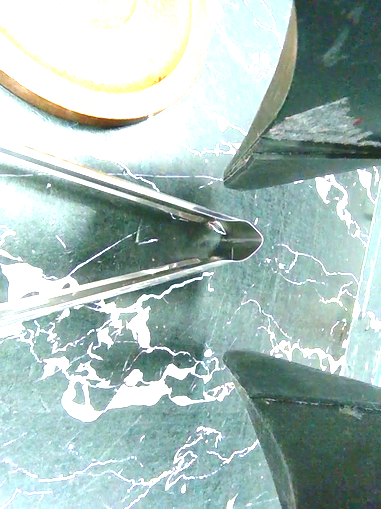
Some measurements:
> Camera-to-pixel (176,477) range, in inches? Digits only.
6.3
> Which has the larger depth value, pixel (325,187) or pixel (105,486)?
pixel (325,187)
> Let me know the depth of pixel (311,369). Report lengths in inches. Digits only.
4.9
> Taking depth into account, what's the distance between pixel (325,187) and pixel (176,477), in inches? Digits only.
8.0
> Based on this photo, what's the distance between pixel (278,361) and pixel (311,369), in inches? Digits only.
0.6
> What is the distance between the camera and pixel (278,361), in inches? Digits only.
5.3
